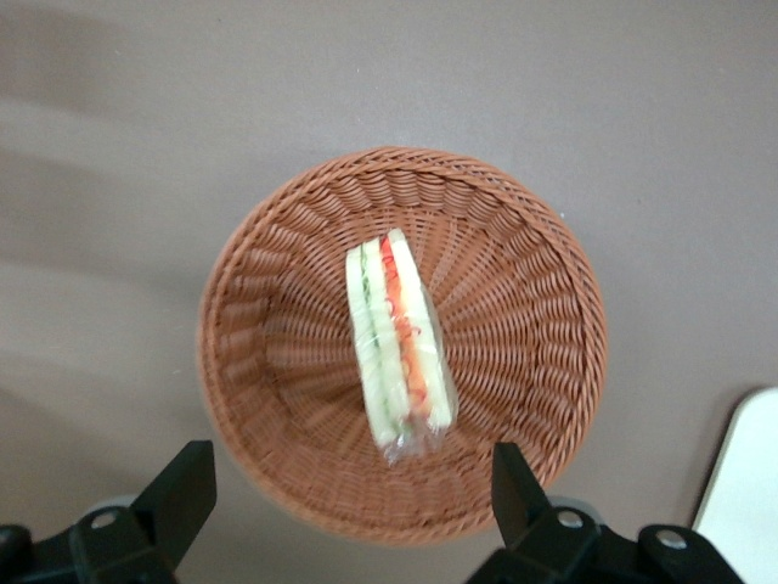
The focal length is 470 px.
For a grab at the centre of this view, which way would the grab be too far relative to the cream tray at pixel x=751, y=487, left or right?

left

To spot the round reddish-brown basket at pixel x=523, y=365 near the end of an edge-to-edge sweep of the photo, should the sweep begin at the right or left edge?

left

